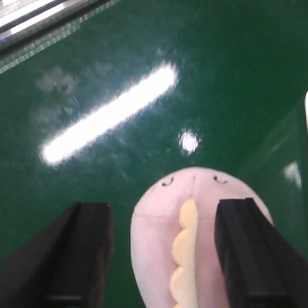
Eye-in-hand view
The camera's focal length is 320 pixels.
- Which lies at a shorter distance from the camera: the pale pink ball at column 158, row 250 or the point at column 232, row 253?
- the point at column 232, row 253
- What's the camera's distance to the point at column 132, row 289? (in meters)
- 0.219 m
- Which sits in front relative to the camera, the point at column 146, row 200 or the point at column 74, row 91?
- the point at column 146, row 200
